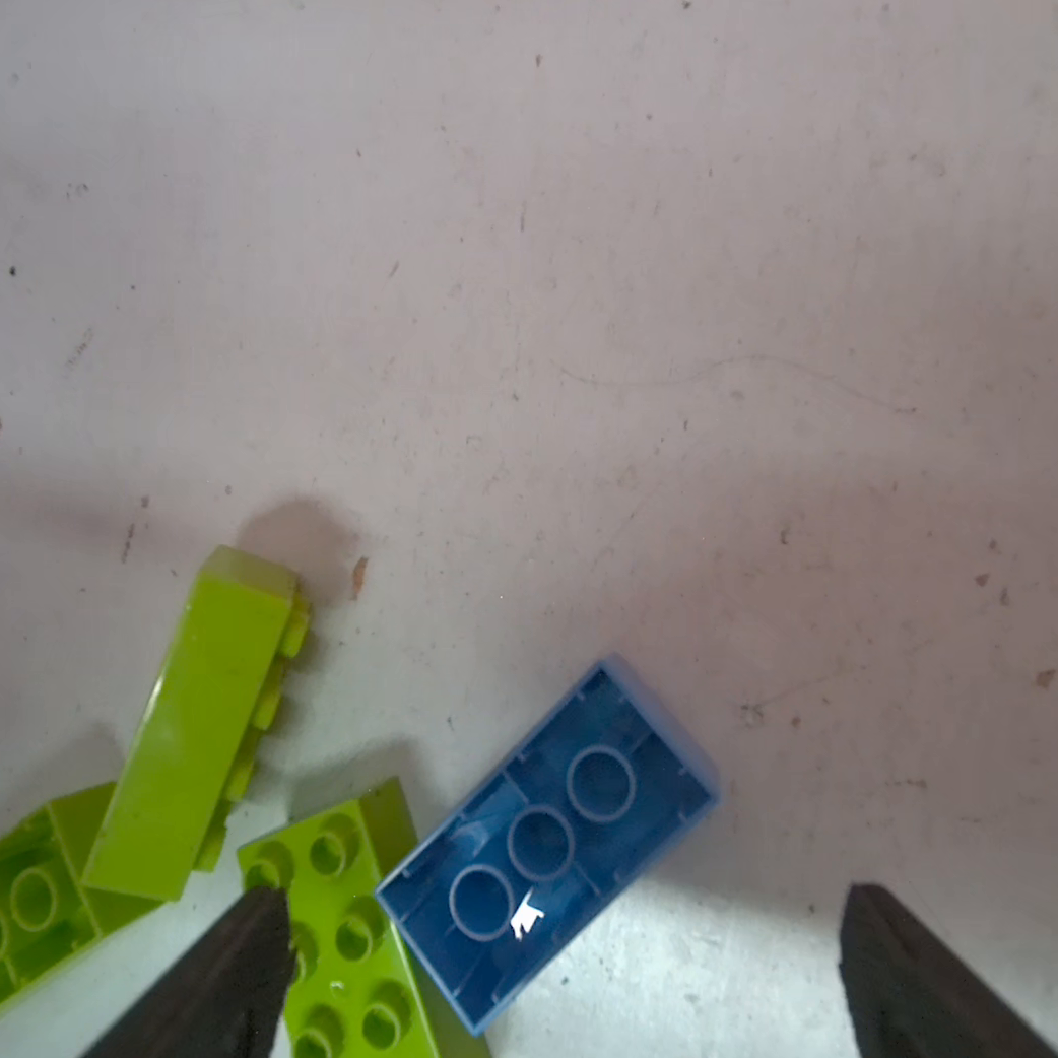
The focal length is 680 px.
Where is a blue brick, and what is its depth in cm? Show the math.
Pixel: (606, 783)
Edge pixels: (421, 960), (672, 720)
Apparent span = √((672 - 421)² + (960 - 720)²) = 347 px
Physical span ≈ 6.6 cm
Depth = focal length × physical span / apparent span = 680 × 6.6 / 347 = 12.9 cm
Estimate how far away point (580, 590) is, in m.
0.154
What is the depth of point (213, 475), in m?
0.178
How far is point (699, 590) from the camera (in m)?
0.148
